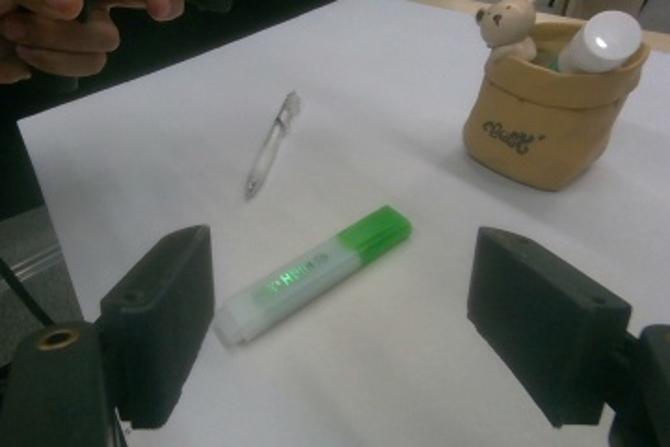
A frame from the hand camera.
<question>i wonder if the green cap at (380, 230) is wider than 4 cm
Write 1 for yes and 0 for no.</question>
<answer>0</answer>
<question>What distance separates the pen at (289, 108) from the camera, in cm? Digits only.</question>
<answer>36</answer>
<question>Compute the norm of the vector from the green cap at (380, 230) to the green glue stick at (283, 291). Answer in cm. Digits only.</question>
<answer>7</answer>
